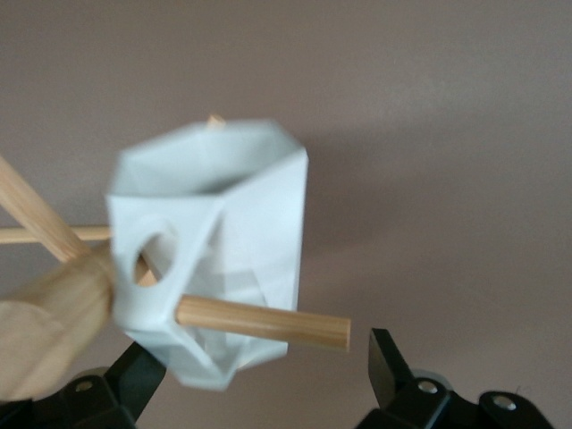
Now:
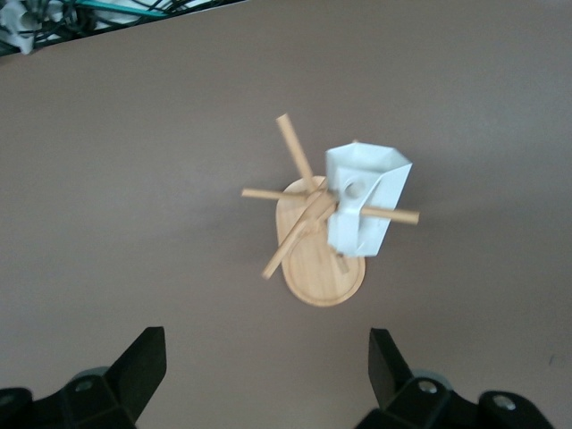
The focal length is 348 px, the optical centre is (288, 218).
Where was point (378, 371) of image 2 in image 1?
on the gripper
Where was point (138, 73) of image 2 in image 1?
out of view
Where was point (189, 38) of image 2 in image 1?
out of view
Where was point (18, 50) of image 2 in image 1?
out of view
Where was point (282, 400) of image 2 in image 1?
out of view
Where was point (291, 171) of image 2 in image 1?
hidden
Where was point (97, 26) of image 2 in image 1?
out of view
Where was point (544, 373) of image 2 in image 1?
hidden
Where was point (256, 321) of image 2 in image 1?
hidden
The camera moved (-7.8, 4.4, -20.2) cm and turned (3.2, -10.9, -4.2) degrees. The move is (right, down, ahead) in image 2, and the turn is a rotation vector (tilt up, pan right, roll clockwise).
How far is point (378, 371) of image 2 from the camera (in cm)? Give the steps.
Same point in image 1: it moves with the camera, so can't triangulate
Depth by eye ≈ 13.5 cm
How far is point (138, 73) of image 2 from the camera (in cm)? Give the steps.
Same point in image 1: out of view, so can't triangulate
Depth by eye ≈ 57.4 cm
